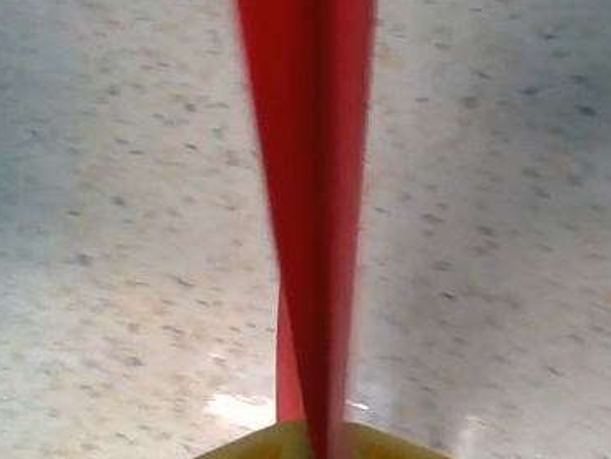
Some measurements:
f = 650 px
Prompt: Checking: how far is the point at (550, 75) from my camera right now? Use a full sentence.
Response: The depth of the point at (550, 75) is 15 cm.

Prompt: Depth of the point at (515, 9) from the viewer? Use a full sentence.
Response: In camera coordinates, the point at (515, 9) has a depth of 16 cm.

Prompt: For this image, is the camera closer to the point at (606, 115) or not, when compared with the point at (226, 198)? Yes or no?
Response: Yes

